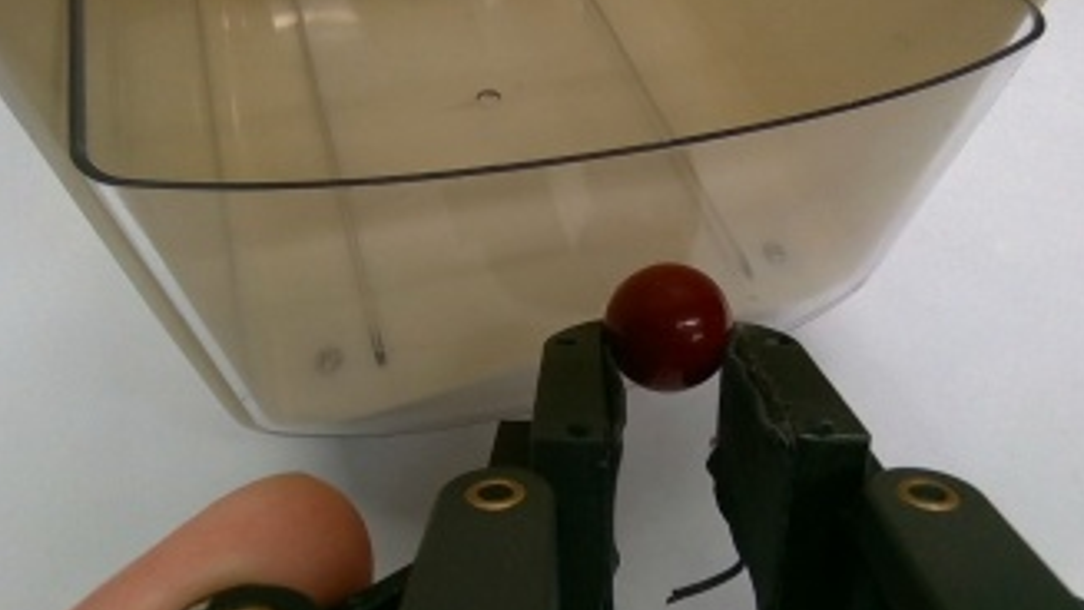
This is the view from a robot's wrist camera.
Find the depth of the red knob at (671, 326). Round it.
I'd estimate 10 centimeters.

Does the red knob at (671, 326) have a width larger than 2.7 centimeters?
No.

